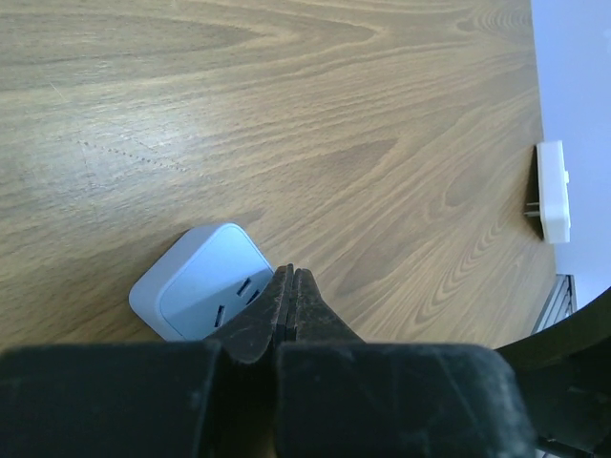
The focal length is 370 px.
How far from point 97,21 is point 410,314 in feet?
0.83

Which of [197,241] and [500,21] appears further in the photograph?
[500,21]

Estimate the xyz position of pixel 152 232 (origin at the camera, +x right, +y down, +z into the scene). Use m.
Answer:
(-0.060, -0.001, 0.142)

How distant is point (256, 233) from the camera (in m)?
0.18

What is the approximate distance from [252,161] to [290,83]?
5.0 centimetres

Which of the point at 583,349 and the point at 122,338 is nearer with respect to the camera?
the point at 583,349

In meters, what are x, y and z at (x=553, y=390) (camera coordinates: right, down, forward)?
(0.086, 0.055, 0.129)

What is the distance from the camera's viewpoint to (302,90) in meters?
0.20

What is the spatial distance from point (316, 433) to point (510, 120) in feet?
1.68

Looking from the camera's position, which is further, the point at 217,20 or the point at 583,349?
the point at 217,20

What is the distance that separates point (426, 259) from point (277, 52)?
192mm

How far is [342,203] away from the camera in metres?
0.22

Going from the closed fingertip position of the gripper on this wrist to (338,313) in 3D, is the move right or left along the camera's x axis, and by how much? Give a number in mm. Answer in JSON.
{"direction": "right", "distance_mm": 24}

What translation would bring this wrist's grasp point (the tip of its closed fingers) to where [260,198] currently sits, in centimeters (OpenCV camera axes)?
(-1.7, -3.3, 2.9)

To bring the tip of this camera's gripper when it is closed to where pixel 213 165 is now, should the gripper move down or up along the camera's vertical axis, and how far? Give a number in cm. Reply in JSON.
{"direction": "up", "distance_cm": 4.6}

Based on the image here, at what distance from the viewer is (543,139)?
1.862ft

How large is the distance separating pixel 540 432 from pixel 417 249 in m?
0.15

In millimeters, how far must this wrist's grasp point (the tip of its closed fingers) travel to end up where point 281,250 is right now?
41

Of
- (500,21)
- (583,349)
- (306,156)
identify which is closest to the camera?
(583,349)

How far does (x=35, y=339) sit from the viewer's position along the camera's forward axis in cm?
11.6

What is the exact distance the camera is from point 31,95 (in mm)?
115

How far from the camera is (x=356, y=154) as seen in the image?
9.15 inches

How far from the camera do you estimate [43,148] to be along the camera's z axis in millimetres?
117

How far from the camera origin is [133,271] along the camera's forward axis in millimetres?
137

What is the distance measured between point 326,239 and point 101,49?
13.6cm

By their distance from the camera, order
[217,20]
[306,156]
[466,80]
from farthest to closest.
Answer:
1. [466,80]
2. [306,156]
3. [217,20]

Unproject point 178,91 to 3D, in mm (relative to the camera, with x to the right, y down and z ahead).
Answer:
(-52, -57, 149)
